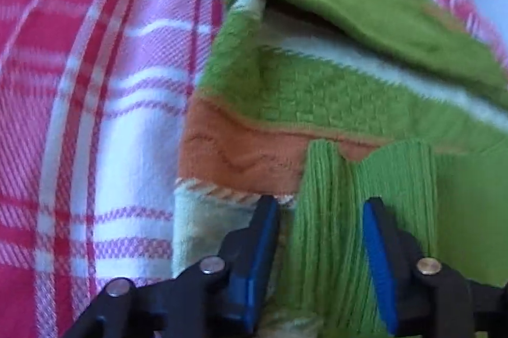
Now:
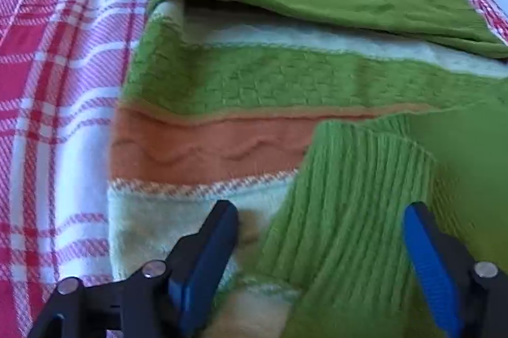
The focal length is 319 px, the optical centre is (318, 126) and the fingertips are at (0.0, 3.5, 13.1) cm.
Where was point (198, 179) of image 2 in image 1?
[269, 190]
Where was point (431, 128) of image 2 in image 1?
[462, 170]
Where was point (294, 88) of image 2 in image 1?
[359, 113]
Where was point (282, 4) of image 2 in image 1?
[353, 25]
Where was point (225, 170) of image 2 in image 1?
[295, 184]
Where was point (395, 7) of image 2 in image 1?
[440, 48]
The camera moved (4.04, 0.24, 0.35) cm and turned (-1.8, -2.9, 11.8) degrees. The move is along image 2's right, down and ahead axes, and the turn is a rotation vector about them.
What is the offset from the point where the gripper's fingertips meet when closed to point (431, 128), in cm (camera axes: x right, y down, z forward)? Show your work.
Match in image 1: (462, 170)
Lens distortion: too large to triangulate
Estimated depth: about 17.8 cm
Right of the camera: about 6.6 cm
Down from the camera: about 0.1 cm
From the fingertips = (right, down, depth) - fingertips = (6.6, 0.1, 17.8) - (0.0, 3.5, 13.1) = (6.6, -3.4, 4.7) cm
Is that point where the fingertips would close? no
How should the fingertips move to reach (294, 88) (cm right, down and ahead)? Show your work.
Match in image 1: (359, 113)
Lens distortion: small
Corrected for the turn = (359, 113) rotated by (1.8, 2.9, -11.8) degrees = (371, 93)
Disparity in x = 371 - 294 = 77 px
Pixels from centre = 371 - 318 = 53 px
Depth = (focal length * move right - pixels from centre * move ahead) / disparity = (319 * 4.04 - 53 * 0.35) / 77 = (1288.76 - 18.55) / 77 = 1270.21 / 77 = 16.5 cm
Right of the camera = (x - centre x) * depth / focal length = (294 - 318) * 16.5 / 319 = -1.2 cm
Down from the camera = (y - centre y) * depth / focal length = (88 - 126) * 16.5 / 319 = -2.0 cm
From the fingertips = (right, down, depth) - fingertips = (-1.2, -2.0, 16.5) - (0.0, 3.5, 13.1) = (-1.2, -5.5, 3.4) cm
Is that point where the fingertips would close? no
